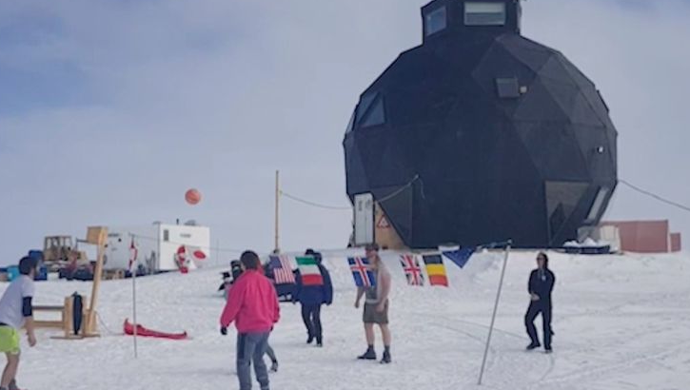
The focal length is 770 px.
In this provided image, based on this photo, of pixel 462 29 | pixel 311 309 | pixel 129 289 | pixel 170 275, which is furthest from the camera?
pixel 462 29

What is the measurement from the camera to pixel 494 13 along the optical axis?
105 feet

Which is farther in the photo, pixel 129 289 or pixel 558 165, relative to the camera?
pixel 558 165

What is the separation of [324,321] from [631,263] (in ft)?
47.7

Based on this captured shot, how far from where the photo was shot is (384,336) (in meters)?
10.1

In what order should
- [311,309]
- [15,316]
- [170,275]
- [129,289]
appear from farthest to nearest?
[170,275]
[129,289]
[311,309]
[15,316]

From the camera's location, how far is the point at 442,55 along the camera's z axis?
29.4 m

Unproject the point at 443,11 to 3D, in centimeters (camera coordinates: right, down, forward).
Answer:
(405, -752, 3224)

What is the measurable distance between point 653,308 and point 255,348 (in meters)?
13.4

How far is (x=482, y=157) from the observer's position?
2703cm

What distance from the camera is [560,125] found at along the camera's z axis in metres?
27.8

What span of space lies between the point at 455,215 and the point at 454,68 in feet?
18.0

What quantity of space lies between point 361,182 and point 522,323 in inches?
631

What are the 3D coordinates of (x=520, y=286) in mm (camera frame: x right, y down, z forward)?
(5126, 2699, 23020)

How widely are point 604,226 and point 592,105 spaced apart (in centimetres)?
616

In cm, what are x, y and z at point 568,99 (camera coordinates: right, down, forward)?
(805, -344, 2853)

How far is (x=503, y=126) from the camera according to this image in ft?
88.9

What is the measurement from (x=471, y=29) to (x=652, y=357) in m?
23.0

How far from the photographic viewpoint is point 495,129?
27.1m

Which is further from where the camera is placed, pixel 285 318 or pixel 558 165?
pixel 558 165

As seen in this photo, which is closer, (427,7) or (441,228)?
(441,228)

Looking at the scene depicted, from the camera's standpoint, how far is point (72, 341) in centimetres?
1250

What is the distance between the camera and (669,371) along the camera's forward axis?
929cm
